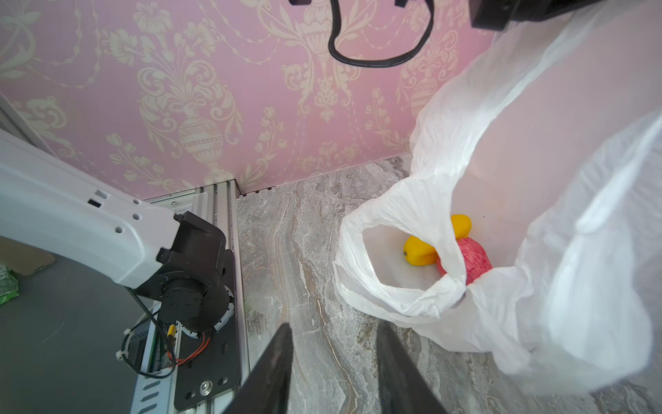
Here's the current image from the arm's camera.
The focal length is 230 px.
(1) Using depth, how far is the yellow fruit at 418,252 from the rail at 234,276? Reply in plain English.
Solution: approx 29.7 centimeters
(2) What's the distance from my viewpoint to the yellow fruit at 418,252? Reply in plain English.
Solution: Roughly 36.1 centimeters.
(3) please estimate depth for the rail at 234,276
Reply in plain English.
Solution: Roughly 38.0 centimeters.
